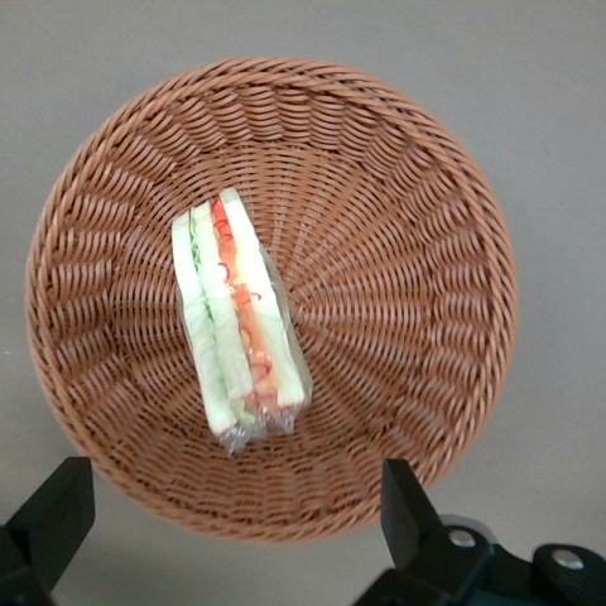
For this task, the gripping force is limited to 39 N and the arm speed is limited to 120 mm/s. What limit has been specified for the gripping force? The gripping force is limited to 39 N.
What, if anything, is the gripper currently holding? The gripper is not holding anything.
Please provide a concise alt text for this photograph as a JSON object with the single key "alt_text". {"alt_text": "A wrapped sandwich lying in a round brown woven basket, viewed from above, with black gripper fingers at the lower edge."}
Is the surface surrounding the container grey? Yes, it is grey.
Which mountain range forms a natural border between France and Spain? The Pyrenees form a natural border between France and Spain.
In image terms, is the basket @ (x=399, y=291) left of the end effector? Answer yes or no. No.
